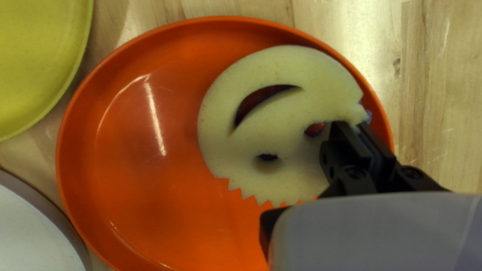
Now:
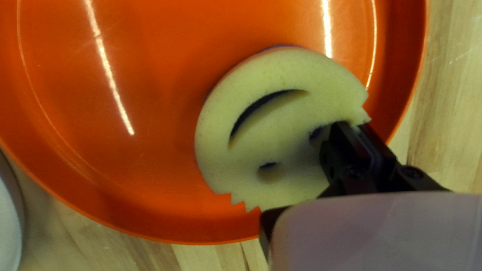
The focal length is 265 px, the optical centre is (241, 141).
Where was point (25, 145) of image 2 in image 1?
[96, 234]
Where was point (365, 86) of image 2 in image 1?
hidden
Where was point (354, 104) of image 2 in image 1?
moved
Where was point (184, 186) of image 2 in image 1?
[207, 256]
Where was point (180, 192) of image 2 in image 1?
[203, 260]
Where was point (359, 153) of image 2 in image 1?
on the gripper
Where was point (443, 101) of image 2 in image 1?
hidden
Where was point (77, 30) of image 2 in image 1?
[131, 158]
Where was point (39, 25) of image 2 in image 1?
[107, 157]
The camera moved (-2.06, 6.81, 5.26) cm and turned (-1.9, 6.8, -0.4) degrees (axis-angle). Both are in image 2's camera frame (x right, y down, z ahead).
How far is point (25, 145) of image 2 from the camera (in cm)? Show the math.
Match in image 1: (96, 234)
Lens distortion: small
With the camera's turn undone = (96, 234) rotated by (1.9, -6.8, 0.4) degrees = (53, 230)
Shift in y = 230 - 145 = 85 px
Pixels from centre = 230 - 141 = 89 px
Depth = (focal length * move down - pixels from centre * move ahead) / shift = (265 * 6.81 - 89 * 5.26) / 85 = (1804.65 - 468.14) / 85 = 1336.51 / 85 = 15.7 cm
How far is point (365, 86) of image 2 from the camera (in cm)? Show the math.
Match in image 1: hidden, so can't triangulate
Estimated depth ≈ 18.6 cm
